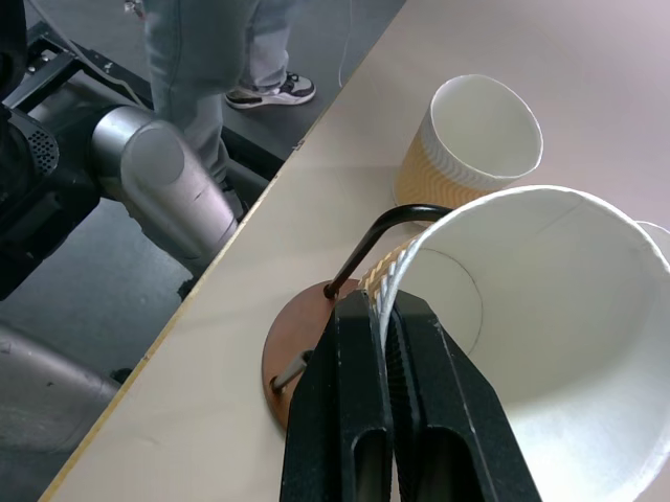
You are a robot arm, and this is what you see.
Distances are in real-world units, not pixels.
Operator: Measure pixel <47, 416> to pixel <284, 385>, straight line. A rough figure will do.
Robot: About 29 cm.
Operator: Work out how far pixel <391, 83> is from the camera's viewpoint. A rough figure will do.
Robot: About 35 cm.
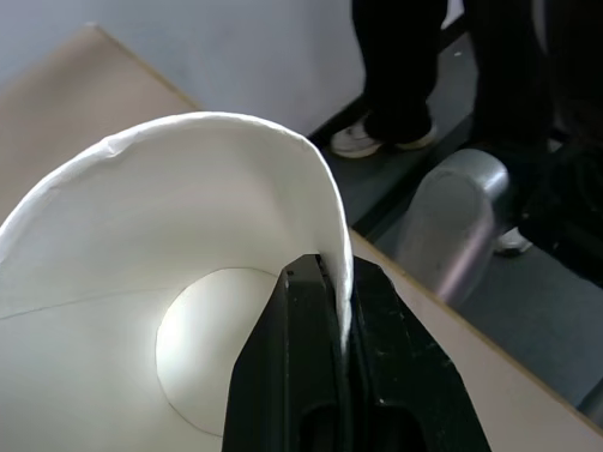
Operator: Measure pixel <486, 228> to pixel <209, 353>, straight line. A rough figure will do.
Robot: About 39 cm.
Operator: Work out how far pixel <592, 164> is from the camera's viewpoint. A rough figure will do.
Robot: About 36 cm.
